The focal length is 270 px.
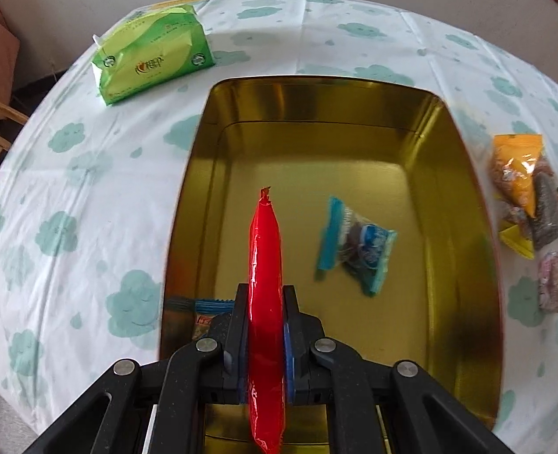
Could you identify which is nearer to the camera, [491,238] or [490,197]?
[491,238]

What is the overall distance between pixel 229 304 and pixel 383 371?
0.357ft

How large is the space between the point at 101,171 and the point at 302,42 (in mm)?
266

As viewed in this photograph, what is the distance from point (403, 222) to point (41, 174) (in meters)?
0.363

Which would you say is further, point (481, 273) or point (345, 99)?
point (345, 99)

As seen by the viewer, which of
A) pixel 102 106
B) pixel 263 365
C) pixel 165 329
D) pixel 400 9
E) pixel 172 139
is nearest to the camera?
pixel 263 365

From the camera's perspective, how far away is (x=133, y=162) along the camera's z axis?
0.207m

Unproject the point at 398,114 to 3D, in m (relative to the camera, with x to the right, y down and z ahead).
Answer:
(0.097, -0.090, 0.191)

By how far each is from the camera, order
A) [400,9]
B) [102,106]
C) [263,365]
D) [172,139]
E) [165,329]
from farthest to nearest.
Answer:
[400,9] → [102,106] → [172,139] → [165,329] → [263,365]

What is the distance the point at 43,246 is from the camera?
0.180 meters

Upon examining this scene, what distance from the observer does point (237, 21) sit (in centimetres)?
30.3

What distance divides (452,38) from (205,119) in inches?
17.31

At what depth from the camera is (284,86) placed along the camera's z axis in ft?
0.577

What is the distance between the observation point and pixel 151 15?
200 mm

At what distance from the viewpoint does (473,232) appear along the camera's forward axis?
5.45 inches

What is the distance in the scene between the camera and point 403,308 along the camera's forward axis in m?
0.156

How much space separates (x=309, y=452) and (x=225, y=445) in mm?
51

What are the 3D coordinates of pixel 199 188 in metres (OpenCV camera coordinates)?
(-0.048, -0.024, 0.159)

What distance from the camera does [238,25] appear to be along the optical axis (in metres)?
0.297

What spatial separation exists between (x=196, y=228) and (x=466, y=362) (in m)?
0.193

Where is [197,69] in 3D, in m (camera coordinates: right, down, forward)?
(-0.087, -0.171, 0.248)

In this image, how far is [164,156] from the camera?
0.680 ft
